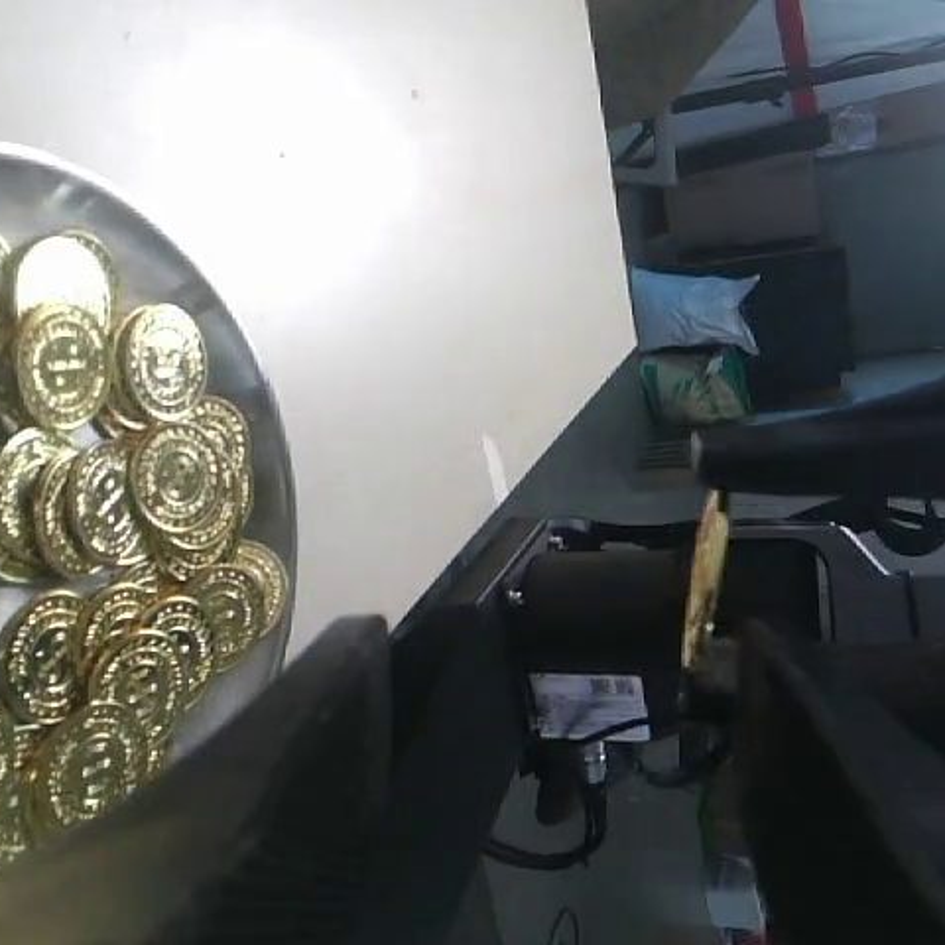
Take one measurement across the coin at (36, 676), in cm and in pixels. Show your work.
Actual span ≈ 3.2 cm
Edge pixels: (35, 721), (38, 597)
Span in the image = √((38 - 35)² + (721 - 597)²) = 124 px
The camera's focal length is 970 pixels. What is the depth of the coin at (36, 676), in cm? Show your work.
Distance from the camera = focal length × actual span / span in the image = 970 × 3.2 / 124 = 25.0 cm
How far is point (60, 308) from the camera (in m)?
0.263
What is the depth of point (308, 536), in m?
0.382
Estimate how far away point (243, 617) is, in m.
0.326
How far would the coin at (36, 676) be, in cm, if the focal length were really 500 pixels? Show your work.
Distance from the camera = focal length × actual span / span in the image = 500 × 3.2 / 124 = 12.9 cm
